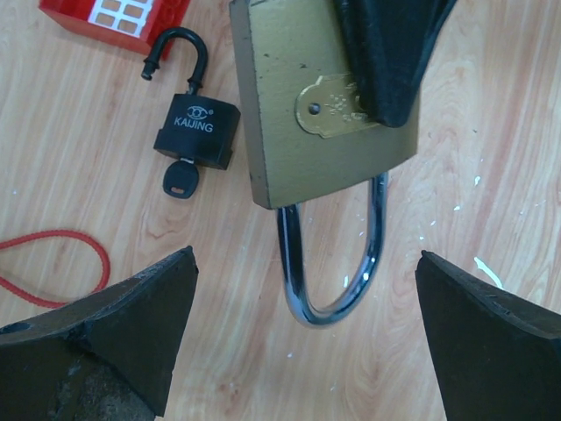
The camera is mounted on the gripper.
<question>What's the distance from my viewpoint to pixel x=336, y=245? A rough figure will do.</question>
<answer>29 cm.</answer>
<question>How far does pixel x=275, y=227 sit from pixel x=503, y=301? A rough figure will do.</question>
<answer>22 cm.</answer>
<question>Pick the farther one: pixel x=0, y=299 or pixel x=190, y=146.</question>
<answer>Pixel x=0, y=299.</answer>
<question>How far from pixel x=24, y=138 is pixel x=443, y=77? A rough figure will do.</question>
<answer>35 cm.</answer>
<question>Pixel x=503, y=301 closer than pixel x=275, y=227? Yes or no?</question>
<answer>Yes.</answer>
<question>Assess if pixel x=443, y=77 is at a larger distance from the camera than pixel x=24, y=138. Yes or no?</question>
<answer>No.</answer>
